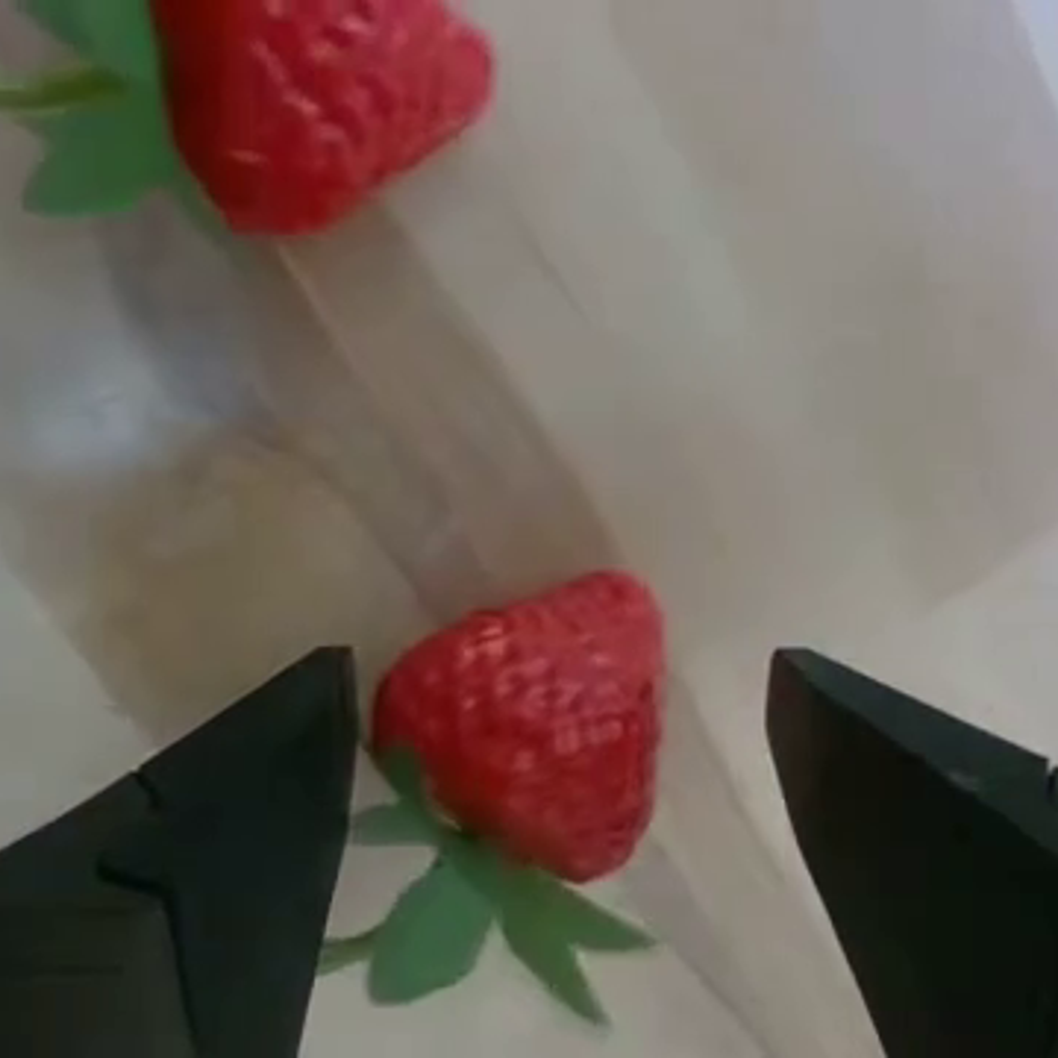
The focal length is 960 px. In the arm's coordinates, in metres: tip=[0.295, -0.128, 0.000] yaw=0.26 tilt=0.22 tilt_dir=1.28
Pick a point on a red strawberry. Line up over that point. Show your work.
Red strawberry: at (530, 721)
Spot straight below the gripper: (591, 689)
Offset right in the picture ≈ -0.008 m
Offset up in the picture ≈ 0.000 m
Picture right, in the arm's axes = (cos(yaw), sin(yaw)) = (cos(0.26), sin(0.26)) = (0.966, 0.257)
Picture up, in the arm's axes = (-sin(yaw), cos(yaw)) = (-0.257, 0.966)
Move = offset right × picture right + offset up × picture up = -0.008 × (0.966, 0.257) + 0.000 × (-0.257, 0.966) = (-0.008, -0.002) m
New position = tip + move = (0.295, -0.128) + (-0.008, -0.002) = (0.287, -0.130) m
Length of the move = √((-0.008)² + (-0.002)²) = 0.008 m
Lined up to begin with (within 0.02 m)? 0.008 < 0.02, so yes
